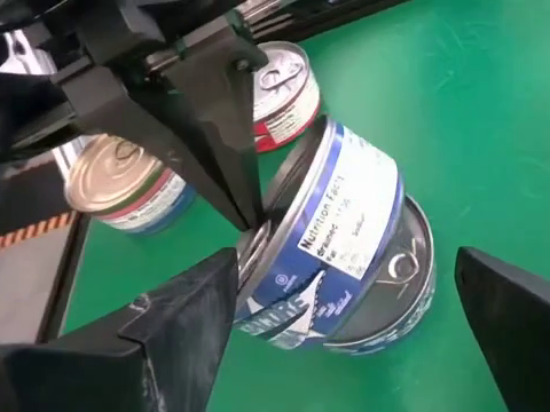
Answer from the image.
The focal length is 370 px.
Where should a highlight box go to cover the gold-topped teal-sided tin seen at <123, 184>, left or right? left
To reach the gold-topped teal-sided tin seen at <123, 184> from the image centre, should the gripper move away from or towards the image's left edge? towards
